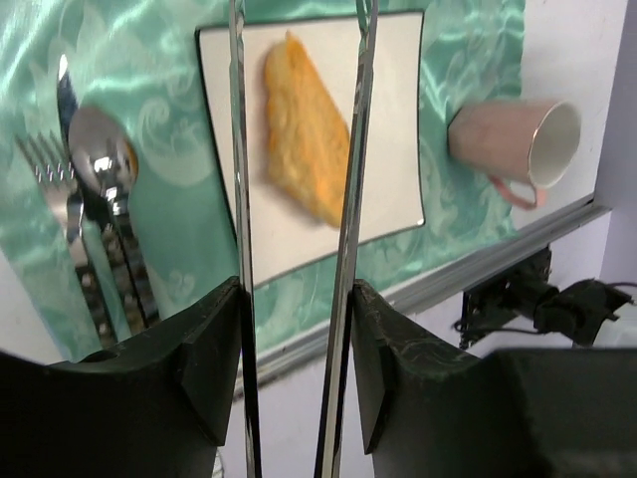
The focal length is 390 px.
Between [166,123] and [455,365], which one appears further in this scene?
[166,123]

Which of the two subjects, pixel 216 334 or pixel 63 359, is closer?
pixel 216 334

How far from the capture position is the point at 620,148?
2.124 ft

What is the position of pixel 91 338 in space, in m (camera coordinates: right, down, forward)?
(-0.181, 0.078, 0.319)

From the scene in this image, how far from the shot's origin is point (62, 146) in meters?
0.266

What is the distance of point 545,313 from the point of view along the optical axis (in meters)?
0.529

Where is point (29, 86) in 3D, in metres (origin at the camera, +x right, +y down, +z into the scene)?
(-0.180, -0.100, 0.247)

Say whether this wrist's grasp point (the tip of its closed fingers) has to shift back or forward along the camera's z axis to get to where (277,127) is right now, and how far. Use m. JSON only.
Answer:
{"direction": "forward", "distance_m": 0.143}

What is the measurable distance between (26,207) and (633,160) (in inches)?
32.81

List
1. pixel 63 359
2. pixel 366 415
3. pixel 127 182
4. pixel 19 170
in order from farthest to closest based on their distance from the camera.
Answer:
pixel 63 359 → pixel 127 182 → pixel 19 170 → pixel 366 415

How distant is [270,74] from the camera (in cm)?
29.2

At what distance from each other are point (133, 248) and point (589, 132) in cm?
66.5

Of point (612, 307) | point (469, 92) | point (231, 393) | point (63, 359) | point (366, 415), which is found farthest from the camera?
point (612, 307)

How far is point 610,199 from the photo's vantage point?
0.702 meters

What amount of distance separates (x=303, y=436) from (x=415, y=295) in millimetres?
230

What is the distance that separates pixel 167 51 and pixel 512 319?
0.633m

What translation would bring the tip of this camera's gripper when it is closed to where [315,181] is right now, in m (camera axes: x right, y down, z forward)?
(0.008, -0.065, 0.158)

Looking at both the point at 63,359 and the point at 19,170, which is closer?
the point at 19,170

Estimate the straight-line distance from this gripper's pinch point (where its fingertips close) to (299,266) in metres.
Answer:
0.234

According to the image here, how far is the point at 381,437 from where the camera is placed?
0.268ft

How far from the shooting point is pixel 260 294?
0.387 metres

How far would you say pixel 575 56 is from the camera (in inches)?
20.53

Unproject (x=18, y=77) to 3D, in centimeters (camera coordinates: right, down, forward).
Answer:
(-18.4, -10.4, 24.3)

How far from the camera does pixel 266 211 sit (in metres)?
0.350

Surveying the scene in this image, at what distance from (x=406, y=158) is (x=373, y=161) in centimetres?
4.2

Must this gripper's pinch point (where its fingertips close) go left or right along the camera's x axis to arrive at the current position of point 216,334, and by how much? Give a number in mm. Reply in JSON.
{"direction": "left", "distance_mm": 21}

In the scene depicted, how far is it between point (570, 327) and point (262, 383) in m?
0.399
